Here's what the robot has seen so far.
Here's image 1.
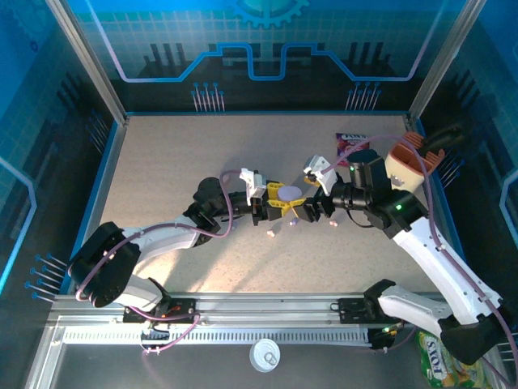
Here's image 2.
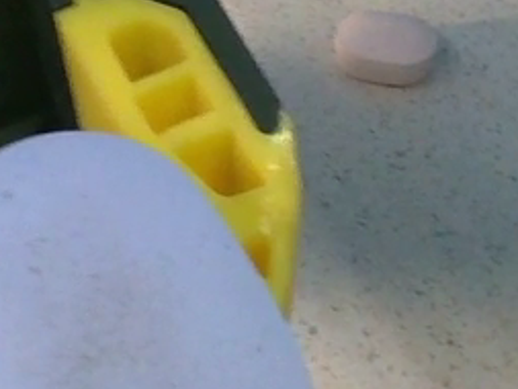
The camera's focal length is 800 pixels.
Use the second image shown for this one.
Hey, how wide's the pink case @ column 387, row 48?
4.4 cm.
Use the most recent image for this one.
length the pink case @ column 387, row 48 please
6.3 cm.
